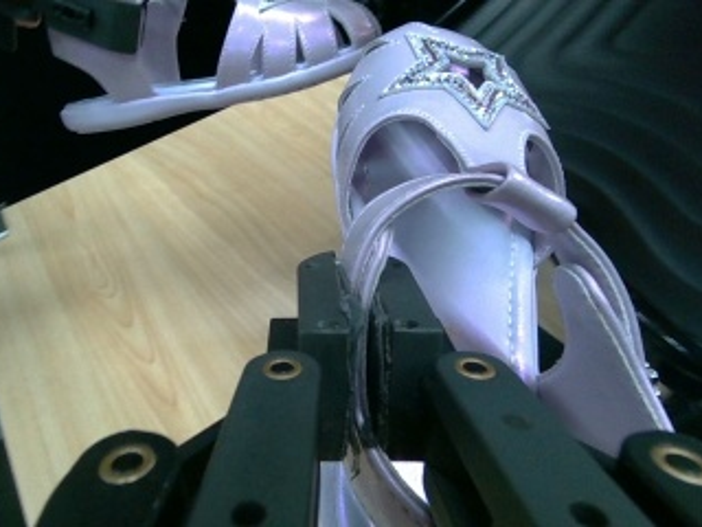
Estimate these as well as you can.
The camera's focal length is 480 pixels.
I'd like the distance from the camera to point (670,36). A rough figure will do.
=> The z-distance from the camera to point (670,36) is 0.26m.
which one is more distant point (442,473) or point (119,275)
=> In this photo, of point (442,473) and point (119,275), the more distant one is point (119,275).
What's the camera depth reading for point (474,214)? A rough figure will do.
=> The range from the camera to point (474,214) is 0.13m.
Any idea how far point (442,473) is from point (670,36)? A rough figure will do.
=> Straight-line distance, point (442,473) to point (670,36): 0.29m.
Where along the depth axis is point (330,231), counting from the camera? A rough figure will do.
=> Point (330,231) sits 0.40m from the camera.
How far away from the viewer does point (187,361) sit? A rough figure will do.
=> The camera is separated from point (187,361) by 0.32m.
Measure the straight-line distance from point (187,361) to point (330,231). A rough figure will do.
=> Point (330,231) lies at a distance from point (187,361) of about 0.15m.
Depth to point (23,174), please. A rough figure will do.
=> As far as I can tell, point (23,174) is 1.02m from the camera.
